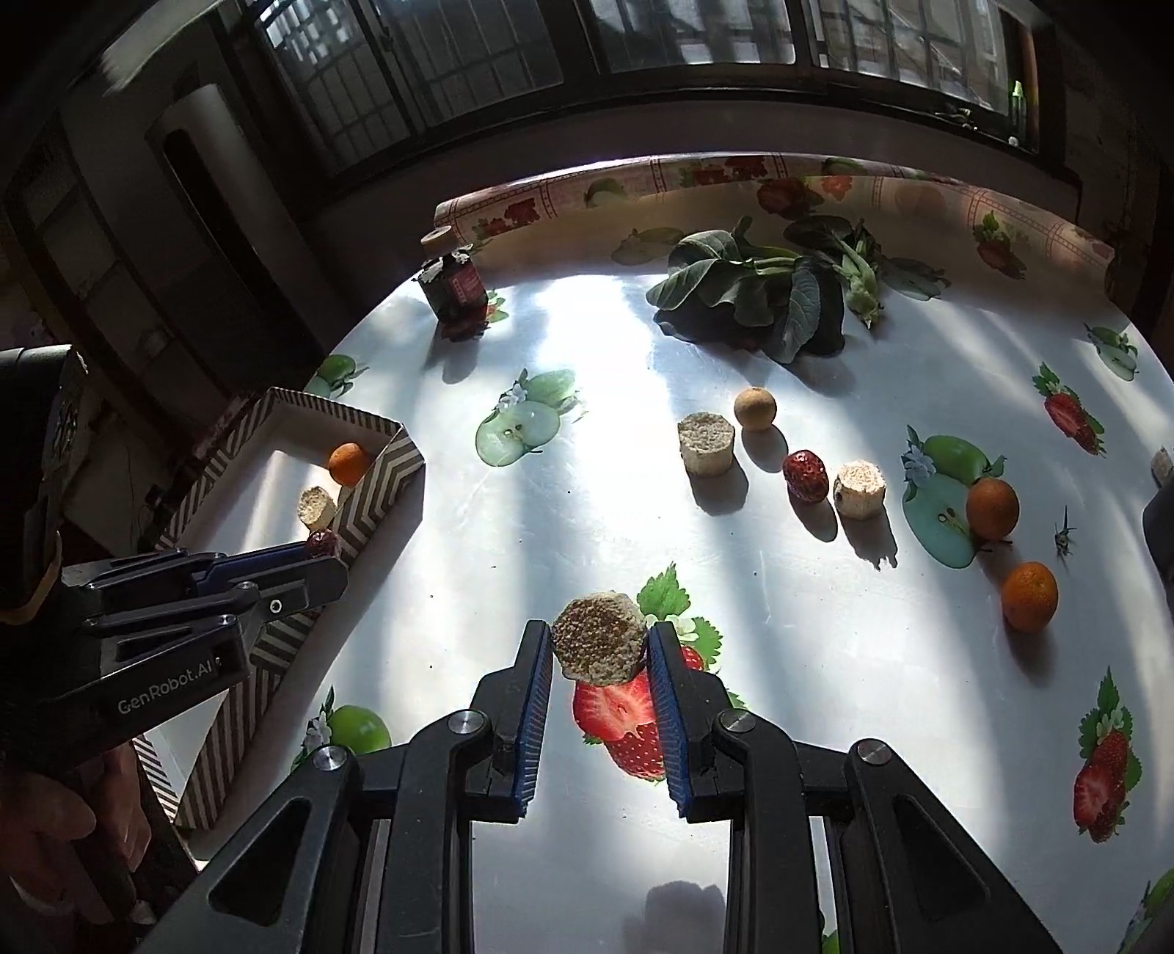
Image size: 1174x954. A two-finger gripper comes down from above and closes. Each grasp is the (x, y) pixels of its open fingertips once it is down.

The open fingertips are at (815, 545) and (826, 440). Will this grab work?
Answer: Yes

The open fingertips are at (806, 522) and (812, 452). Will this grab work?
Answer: Yes

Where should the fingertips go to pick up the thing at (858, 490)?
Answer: [[827, 528], [834, 456]]

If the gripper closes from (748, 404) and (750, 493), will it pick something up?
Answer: No

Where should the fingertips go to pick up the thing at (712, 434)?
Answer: [[646, 456], [768, 448]]

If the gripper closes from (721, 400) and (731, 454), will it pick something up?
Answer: No

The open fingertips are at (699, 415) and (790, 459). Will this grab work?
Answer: No

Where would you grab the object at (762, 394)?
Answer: [[710, 402], [801, 443]]

